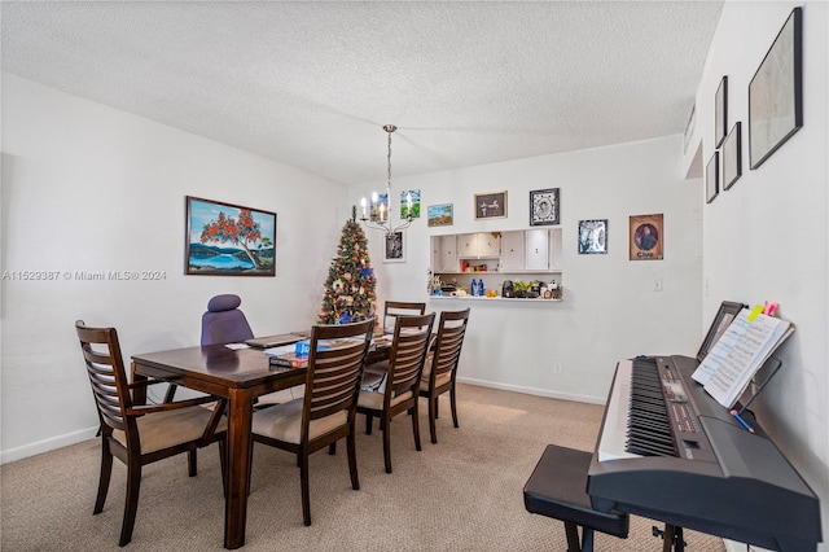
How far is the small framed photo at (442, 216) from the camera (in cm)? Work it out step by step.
Edges: (427, 215), (453, 215)
True span ≈ 32.3 cm
Apparent span = 453 − 427 = 26 px
Focal length ≈ 400 px
Depth = focal length × true span / apparent span = 400 × 32.3 / 26 = 496.9 cm
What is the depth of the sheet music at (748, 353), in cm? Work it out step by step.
Edges: (774, 316), (710, 397)
True span ≈ 29.4 cm
Apparent span = √((774 − 710)² + (397 − 316)²) = 103 px
Depth = focal length × true span / apparent span = 400 × 29.4 / 103 = 114.2 cm
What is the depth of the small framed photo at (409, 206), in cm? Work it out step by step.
Edges: (410, 189), (410, 218)
True span ≈ 36.9 cm
Apparent span = 218 − 189 = 29 px
Depth = focal length × true span / apparent span = 400 × 36.9 / 29 = 509.0 cm
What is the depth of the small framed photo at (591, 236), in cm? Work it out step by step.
Edges: (592, 219), (592, 254)
True span ≈ 35.3 cm
Apparent span = 254 − 219 = 35 px
Depth = focal length × true span / apparent span = 400 × 35.3 / 35 = 403.4 cm
